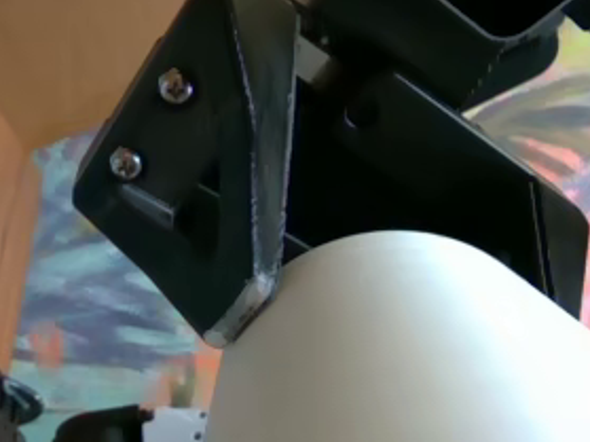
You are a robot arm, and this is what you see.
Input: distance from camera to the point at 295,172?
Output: 18.3 centimeters.
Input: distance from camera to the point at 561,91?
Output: 105.1 centimeters.
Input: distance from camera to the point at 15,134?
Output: 85.9 centimeters.
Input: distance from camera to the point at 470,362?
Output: 7.4 centimeters.
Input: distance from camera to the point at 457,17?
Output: 16.8 centimeters.
